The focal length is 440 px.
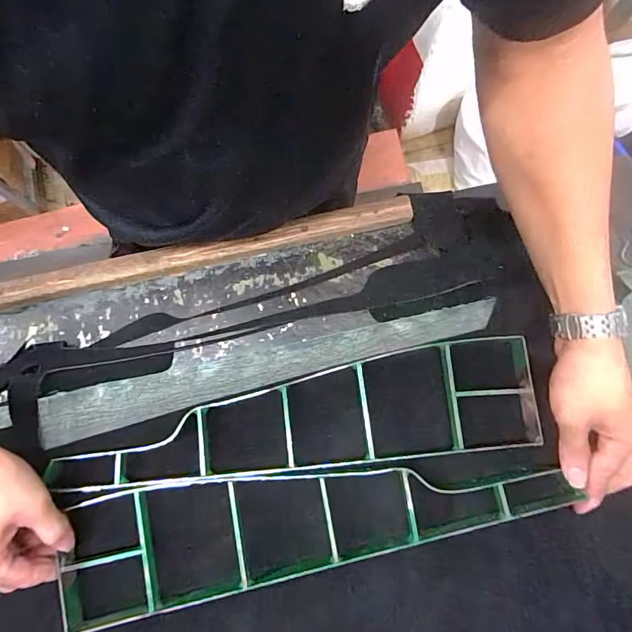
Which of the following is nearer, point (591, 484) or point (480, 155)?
point (591, 484)

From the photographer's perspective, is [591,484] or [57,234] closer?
[591,484]

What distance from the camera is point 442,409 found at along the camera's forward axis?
454mm

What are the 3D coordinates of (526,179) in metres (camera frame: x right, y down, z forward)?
(0.179, -0.119, 0.378)

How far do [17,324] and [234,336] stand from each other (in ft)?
0.822

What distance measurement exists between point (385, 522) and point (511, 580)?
4.79 inches

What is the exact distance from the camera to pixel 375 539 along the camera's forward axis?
41.3 centimetres

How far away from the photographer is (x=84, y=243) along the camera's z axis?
1.506 metres

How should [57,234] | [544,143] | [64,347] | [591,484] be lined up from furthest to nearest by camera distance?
[57,234] > [64,347] > [591,484] > [544,143]

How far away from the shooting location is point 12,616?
42.5cm

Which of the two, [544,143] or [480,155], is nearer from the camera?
[544,143]

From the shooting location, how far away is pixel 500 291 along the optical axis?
0.480 m

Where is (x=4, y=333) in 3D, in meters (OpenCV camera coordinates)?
(-0.356, 0.017, 0.484)

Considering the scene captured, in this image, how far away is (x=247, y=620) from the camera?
0.419 m

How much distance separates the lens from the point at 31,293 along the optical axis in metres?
0.479

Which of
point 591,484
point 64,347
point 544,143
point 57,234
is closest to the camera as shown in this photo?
point 544,143

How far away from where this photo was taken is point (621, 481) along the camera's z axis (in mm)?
408

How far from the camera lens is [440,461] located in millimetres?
445

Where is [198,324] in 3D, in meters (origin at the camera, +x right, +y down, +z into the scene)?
(-0.135, 0.007, 0.495)

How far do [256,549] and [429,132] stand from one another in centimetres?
163.6

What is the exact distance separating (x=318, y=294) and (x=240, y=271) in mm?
94

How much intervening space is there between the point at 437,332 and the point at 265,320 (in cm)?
18.7

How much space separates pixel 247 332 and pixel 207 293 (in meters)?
0.066
